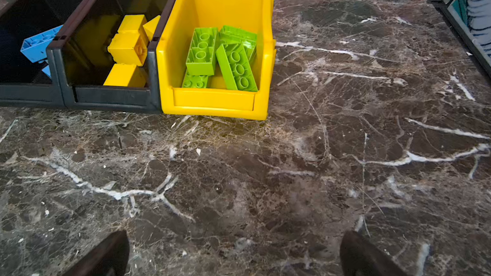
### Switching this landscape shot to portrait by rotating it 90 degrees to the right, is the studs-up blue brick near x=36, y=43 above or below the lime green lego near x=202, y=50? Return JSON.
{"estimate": "above"}

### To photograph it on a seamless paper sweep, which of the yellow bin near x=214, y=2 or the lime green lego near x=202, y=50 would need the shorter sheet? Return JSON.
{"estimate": "the lime green lego"}

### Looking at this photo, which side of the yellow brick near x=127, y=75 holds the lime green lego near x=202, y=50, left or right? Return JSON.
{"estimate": "right"}

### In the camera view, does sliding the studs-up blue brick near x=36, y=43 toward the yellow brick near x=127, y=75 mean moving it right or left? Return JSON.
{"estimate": "right"}

